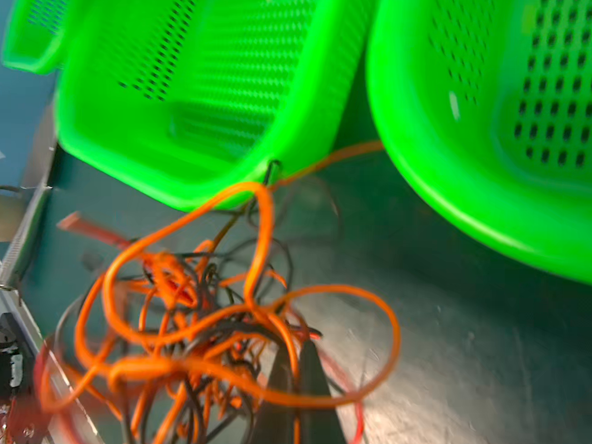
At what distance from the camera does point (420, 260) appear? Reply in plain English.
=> Maybe 18.5 cm.
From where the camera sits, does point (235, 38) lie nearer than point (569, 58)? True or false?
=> false
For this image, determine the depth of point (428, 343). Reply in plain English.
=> Maybe 17.8 cm.
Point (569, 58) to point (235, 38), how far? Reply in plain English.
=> Approximately 25.5 cm.
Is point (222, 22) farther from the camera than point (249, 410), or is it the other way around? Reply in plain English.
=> Point (222, 22).
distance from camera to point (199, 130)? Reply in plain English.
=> The camera is 29.3 cm from point (199, 130).
